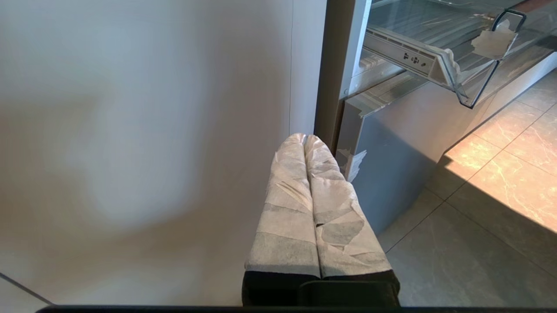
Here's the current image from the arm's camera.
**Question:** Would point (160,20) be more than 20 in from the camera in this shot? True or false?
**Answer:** false

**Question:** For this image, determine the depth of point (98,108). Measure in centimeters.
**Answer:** 29.7

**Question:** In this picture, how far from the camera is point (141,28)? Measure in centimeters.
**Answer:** 27.0

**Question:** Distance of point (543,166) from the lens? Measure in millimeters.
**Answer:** 1392

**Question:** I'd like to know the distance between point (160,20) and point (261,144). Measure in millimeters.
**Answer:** 256

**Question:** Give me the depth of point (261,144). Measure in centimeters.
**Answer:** 49.1

